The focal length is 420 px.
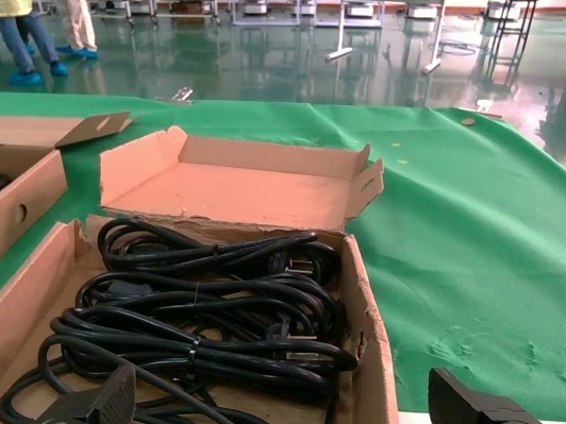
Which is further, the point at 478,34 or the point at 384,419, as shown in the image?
the point at 478,34

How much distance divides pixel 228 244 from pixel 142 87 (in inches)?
118.04

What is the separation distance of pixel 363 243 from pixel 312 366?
179mm

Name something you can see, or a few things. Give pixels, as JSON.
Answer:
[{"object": "cords", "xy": [203, 311]}]

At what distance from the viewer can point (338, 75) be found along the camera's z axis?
3.17m

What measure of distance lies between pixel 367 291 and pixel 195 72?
3.30m

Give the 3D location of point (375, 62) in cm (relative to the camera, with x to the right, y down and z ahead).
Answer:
(75.5, -123.5, 343.0)

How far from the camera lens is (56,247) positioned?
0.33 metres

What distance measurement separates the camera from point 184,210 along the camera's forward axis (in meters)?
0.39

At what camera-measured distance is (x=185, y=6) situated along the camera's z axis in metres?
4.79

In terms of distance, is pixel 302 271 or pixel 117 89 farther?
pixel 117 89

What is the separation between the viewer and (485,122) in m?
0.64

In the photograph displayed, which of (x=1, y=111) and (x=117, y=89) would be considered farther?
(x=117, y=89)

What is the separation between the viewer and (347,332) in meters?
0.28

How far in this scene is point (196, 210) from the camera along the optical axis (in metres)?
0.40

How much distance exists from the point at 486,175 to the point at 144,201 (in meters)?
0.40

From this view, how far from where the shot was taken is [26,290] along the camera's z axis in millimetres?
287

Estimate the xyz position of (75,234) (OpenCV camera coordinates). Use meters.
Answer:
(-0.179, 0.019, 0.352)
